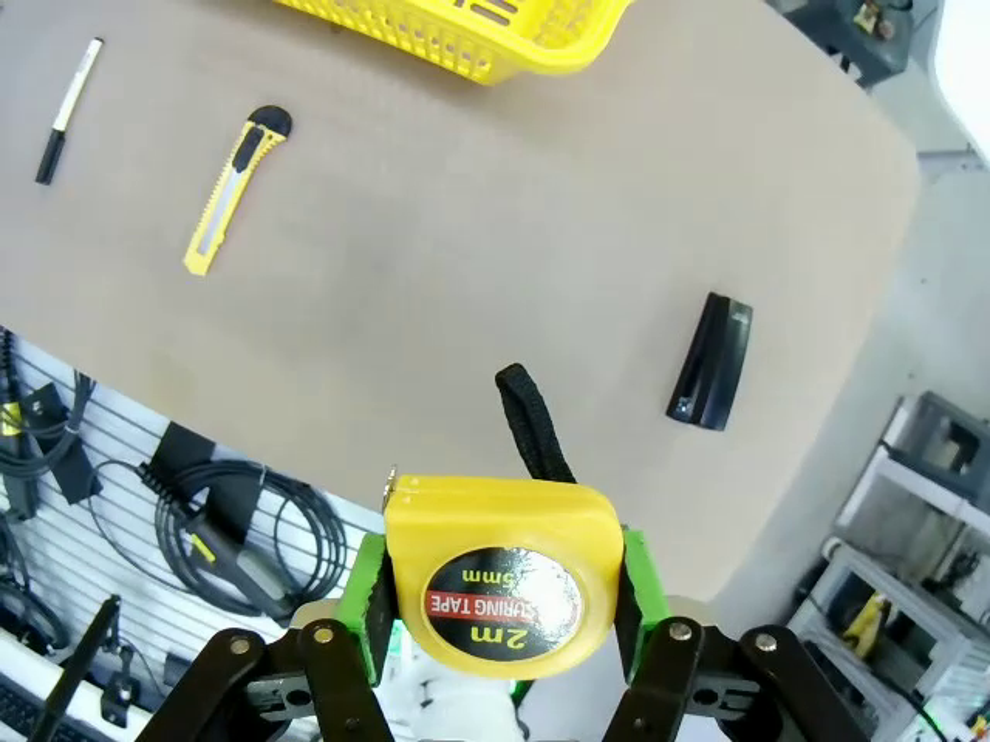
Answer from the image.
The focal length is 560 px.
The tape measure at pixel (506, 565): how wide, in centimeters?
About 5.1cm.
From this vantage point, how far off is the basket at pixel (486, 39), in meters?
The basket at pixel (486, 39) sits about 0.228m away.
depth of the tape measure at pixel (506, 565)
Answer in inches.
Close to 4.7in.
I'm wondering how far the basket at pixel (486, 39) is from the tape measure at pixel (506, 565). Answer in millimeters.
Estimated: 227mm.
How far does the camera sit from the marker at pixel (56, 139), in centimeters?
Close to 34.5cm.
